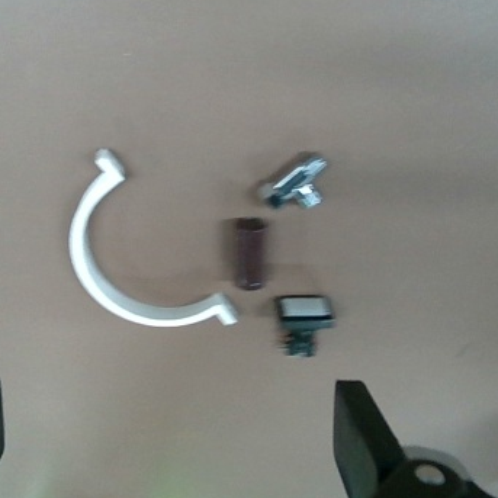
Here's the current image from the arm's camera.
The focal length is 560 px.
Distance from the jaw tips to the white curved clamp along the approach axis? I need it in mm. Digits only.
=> 361
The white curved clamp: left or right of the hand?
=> right
